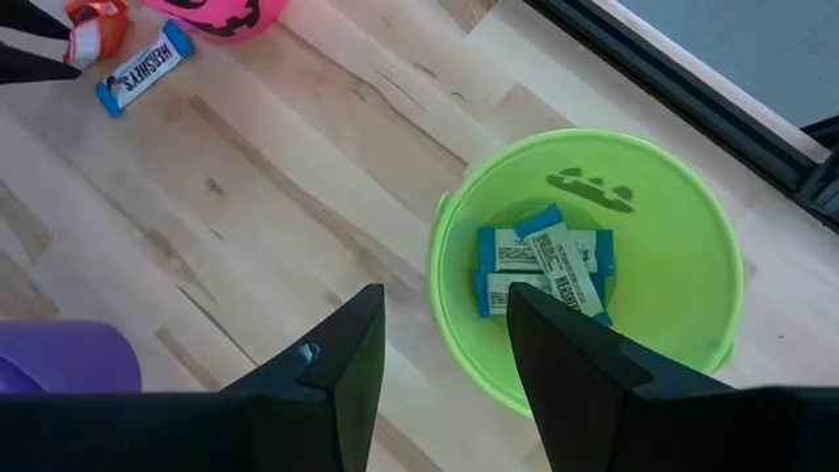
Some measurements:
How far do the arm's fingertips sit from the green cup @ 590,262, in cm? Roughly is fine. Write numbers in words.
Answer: twenty-two centimetres
